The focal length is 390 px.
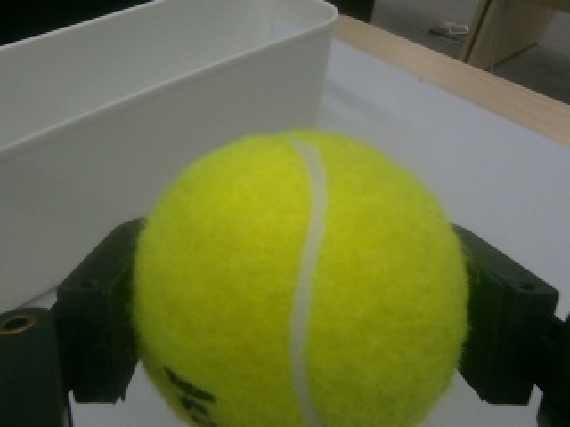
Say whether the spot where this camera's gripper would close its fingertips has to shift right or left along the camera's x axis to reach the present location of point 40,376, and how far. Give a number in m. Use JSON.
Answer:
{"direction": "left", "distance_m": 0.031}

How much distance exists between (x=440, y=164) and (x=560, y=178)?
7.8 centimetres

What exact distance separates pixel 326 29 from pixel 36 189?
0.567 feet

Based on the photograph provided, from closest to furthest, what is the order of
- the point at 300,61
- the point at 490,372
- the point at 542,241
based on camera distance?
the point at 490,372, the point at 300,61, the point at 542,241

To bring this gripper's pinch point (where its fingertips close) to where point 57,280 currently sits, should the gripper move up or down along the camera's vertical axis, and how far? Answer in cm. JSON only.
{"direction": "down", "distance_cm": 2.9}

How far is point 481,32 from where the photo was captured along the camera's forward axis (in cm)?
147.8

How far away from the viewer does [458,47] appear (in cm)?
178.0

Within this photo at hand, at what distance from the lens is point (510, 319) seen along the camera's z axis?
0.07 m

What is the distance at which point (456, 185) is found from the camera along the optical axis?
27.3 cm

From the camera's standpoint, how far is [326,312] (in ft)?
0.16

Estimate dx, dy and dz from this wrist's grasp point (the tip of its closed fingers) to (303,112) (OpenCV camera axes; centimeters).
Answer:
(1.3, -7.2, 14.3)

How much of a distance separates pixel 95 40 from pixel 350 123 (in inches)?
7.57

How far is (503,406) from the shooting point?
0.590ft

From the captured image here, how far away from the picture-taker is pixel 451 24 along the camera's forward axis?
1944mm

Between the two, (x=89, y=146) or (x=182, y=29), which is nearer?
(x=89, y=146)

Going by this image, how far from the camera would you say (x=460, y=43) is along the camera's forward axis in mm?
1808

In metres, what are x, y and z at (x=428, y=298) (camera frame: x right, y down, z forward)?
(0.020, 0.012, 0.055)

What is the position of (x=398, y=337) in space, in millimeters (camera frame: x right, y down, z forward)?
(15, 16, 52)

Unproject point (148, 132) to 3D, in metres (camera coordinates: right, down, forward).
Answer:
(-0.066, -0.039, 0.181)

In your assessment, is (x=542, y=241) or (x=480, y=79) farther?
(x=480, y=79)

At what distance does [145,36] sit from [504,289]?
249mm

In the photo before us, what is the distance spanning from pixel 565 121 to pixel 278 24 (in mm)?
272

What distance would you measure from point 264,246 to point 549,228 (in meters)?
0.26

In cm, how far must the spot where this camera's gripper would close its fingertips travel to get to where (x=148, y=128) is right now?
10.4

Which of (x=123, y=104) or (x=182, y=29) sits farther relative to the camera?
(x=182, y=29)

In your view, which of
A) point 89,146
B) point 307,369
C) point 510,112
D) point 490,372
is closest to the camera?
point 307,369

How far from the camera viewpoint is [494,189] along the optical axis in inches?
10.69
